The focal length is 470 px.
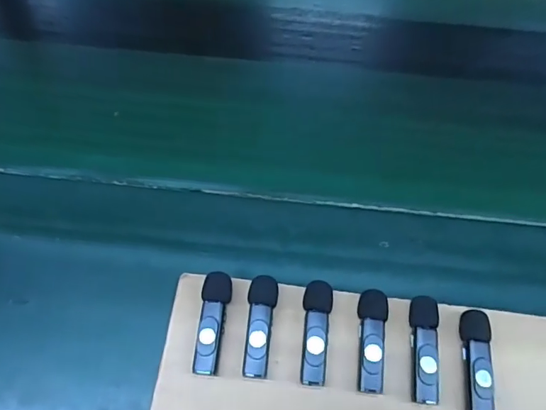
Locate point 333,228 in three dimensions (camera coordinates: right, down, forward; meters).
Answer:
(0.046, 0.018, 0.360)

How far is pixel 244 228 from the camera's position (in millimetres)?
360

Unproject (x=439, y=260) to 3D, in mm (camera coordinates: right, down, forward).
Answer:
(120, 40, 339)

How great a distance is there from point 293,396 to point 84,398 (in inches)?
5.17

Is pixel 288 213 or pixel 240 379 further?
pixel 288 213

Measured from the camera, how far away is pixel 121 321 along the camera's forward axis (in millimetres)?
317

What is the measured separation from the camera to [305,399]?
297mm

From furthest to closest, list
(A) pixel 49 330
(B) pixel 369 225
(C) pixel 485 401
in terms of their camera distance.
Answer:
1. (B) pixel 369 225
2. (A) pixel 49 330
3. (C) pixel 485 401

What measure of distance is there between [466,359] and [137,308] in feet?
0.715

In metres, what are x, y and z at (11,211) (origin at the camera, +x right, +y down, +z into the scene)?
(-0.198, 0.005, 0.357)

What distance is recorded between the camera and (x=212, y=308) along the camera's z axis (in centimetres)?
30.6

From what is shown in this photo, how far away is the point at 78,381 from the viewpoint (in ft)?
0.987

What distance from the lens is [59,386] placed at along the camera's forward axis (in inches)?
11.82

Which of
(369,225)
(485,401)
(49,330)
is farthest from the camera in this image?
(369,225)

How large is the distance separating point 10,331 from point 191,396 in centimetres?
13.1

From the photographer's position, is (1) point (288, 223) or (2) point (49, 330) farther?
(1) point (288, 223)

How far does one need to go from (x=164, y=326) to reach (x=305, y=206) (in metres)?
0.141

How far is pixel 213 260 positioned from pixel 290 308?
66mm

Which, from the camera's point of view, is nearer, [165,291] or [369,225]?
[165,291]

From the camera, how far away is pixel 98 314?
12.59 inches

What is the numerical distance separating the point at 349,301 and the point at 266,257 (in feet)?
0.219

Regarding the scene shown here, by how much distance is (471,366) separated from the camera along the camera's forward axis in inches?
11.51

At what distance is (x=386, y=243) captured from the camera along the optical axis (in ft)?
1.146
